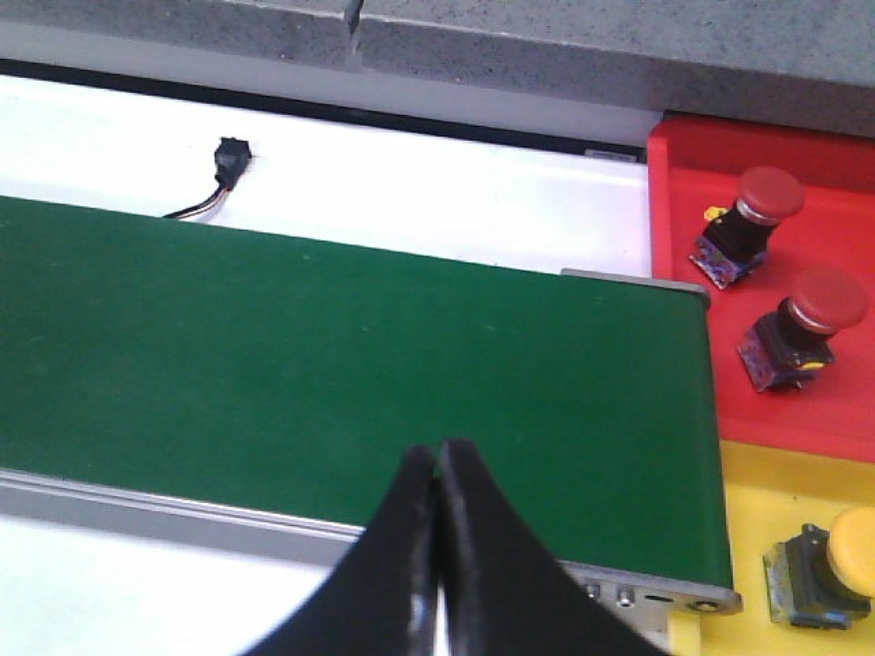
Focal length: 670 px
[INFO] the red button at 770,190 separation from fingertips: 34.7 cm.
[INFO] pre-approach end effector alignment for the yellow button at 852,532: 16.9 cm to the right, then 11.2 cm down.
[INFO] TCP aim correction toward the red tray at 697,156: 18.7 cm to the right, then 0.4 cm up.
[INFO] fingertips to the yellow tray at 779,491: 31.3 cm.
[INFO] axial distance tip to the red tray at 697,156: 40.5 cm.
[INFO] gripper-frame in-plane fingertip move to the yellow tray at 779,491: 18.0 cm to the right, then 14.6 cm down.
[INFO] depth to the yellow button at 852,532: 27.9 cm.
